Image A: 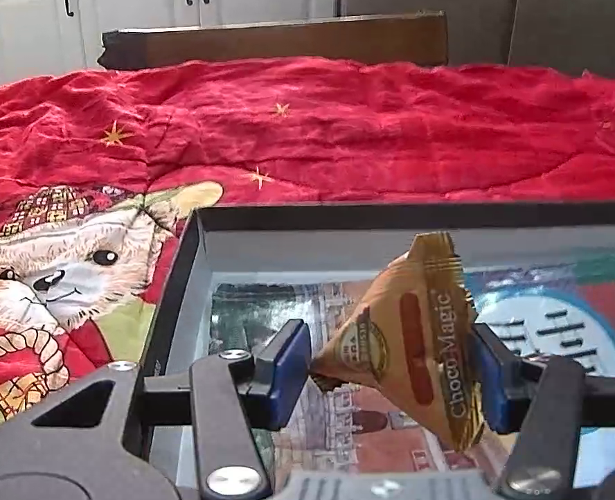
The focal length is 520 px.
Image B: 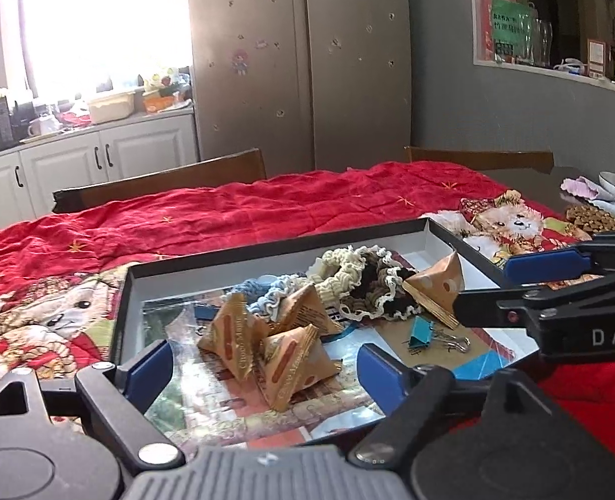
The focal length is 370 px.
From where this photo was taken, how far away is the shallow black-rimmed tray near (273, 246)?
356 mm
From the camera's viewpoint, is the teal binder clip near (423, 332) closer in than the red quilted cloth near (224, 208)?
Yes
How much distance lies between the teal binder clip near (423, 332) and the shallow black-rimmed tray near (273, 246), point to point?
163 mm
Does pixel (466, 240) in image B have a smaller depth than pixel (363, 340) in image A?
No
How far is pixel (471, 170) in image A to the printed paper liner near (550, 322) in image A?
145 mm
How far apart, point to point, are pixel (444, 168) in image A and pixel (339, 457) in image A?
222 mm
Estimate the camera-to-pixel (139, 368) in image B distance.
110 mm
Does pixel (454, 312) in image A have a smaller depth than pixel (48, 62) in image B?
Yes
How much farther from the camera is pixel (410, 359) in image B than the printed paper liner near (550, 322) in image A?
43 mm
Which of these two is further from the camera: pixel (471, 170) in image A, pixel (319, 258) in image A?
Pixel (471, 170) in image A
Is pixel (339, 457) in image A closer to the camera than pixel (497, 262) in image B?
Yes
